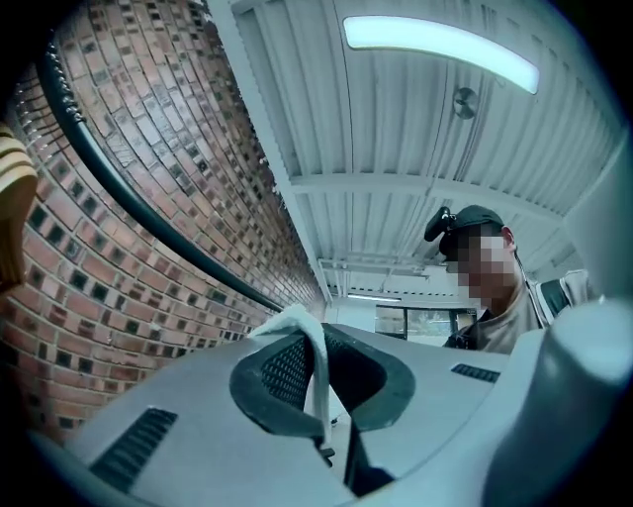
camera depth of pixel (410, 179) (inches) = 48.6
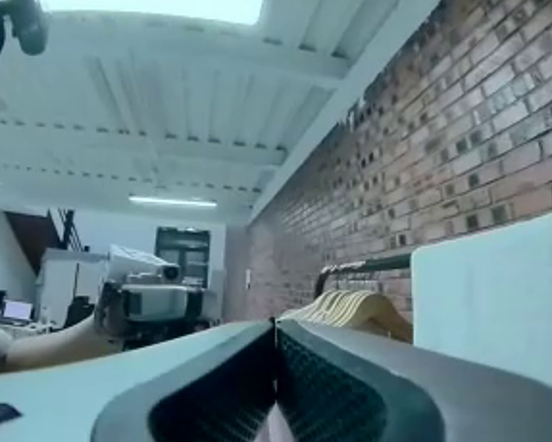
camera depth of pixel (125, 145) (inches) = 107.3
